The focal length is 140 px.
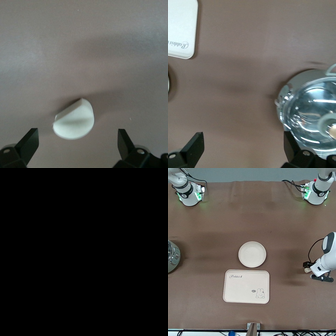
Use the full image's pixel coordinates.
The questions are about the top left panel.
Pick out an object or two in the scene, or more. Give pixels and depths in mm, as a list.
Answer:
- bun (73, 122): 203 mm

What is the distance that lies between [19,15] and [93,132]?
0.218m

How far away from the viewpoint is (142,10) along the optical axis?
7.77 inches

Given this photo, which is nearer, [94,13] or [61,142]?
[94,13]

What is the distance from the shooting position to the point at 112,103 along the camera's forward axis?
9.01 inches

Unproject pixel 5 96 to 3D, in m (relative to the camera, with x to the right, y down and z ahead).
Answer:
(-0.126, 0.019, 0.218)

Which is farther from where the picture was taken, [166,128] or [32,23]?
[166,128]

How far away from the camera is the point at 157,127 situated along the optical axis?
0.242m

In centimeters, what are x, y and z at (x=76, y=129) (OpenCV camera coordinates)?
(-1.2, 6.9, 20.4)

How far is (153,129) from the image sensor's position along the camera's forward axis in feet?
0.798

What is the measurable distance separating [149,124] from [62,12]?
0.766 ft

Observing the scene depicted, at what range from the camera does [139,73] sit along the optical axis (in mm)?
219

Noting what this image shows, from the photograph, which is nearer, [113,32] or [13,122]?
[113,32]

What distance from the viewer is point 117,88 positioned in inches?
8.78

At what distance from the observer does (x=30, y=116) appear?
0.228 meters

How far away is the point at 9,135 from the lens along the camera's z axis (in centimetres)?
23.5

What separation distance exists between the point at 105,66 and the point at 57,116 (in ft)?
0.361

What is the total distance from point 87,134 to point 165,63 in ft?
0.583
